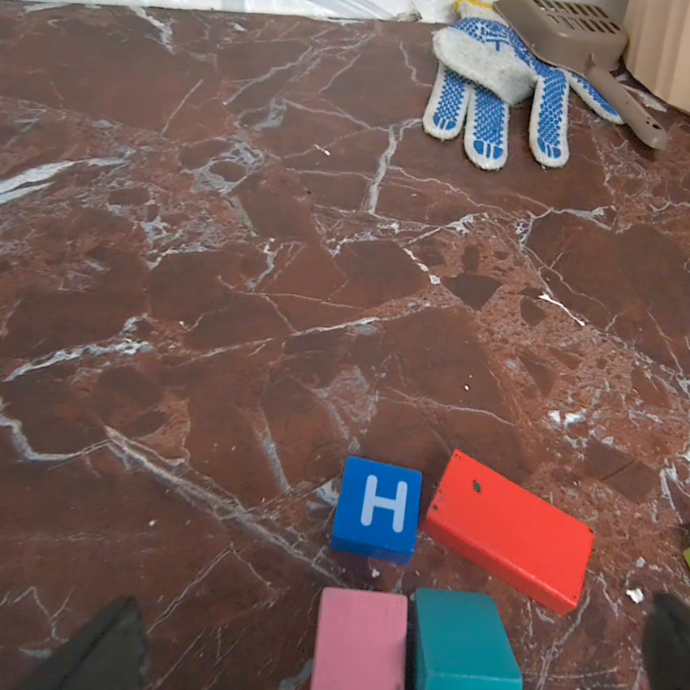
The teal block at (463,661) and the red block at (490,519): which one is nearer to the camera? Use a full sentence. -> Of the teal block at (463,661) and the red block at (490,519), nearest the camera position is the teal block.
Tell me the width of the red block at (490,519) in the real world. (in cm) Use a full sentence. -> A grasp on the red block at (490,519) requires a jaw opening of about 3.2 centimeters.
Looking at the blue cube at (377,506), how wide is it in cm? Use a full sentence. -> To grasp the blue cube at (377,506), the gripper must open about 3.0 centimeters.
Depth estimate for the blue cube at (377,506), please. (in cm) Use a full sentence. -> The z-distance from the camera to the blue cube at (377,506) is 20.2 centimeters.
